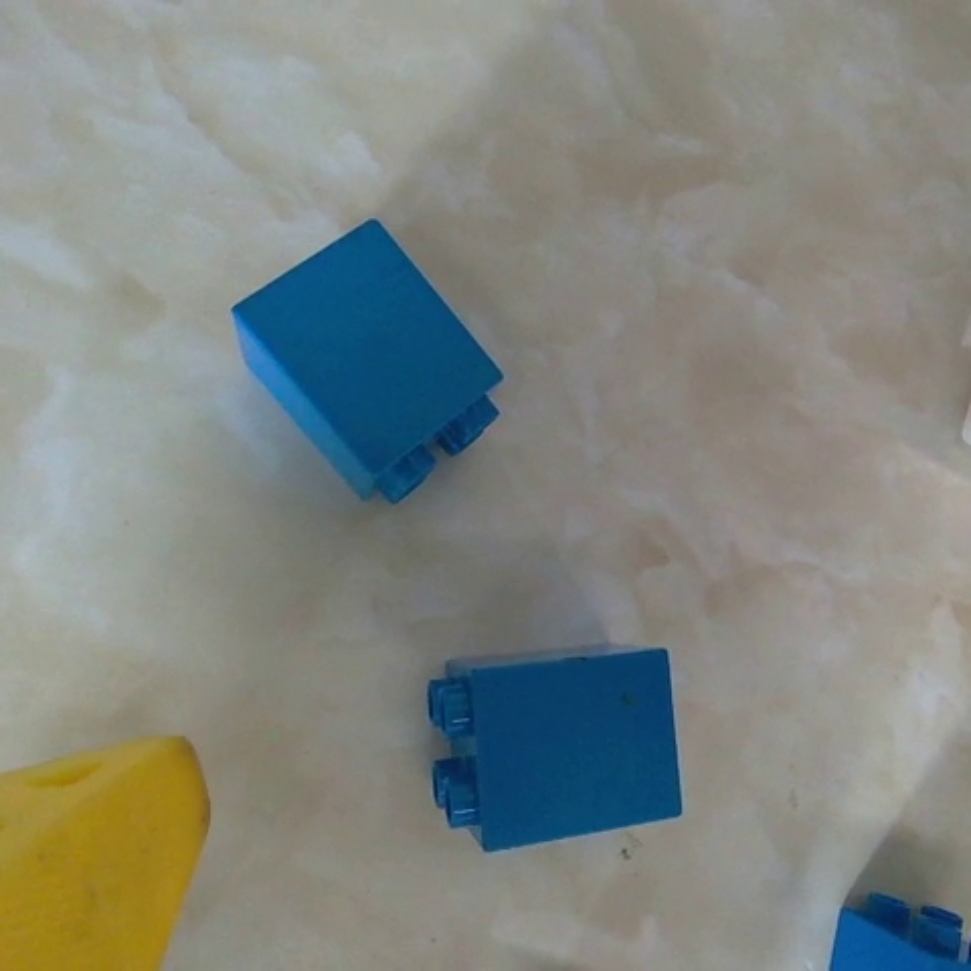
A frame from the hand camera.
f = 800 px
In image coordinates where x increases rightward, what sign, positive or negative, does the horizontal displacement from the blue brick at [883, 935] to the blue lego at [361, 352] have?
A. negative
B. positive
A
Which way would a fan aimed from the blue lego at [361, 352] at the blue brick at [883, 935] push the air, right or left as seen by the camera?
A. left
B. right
B
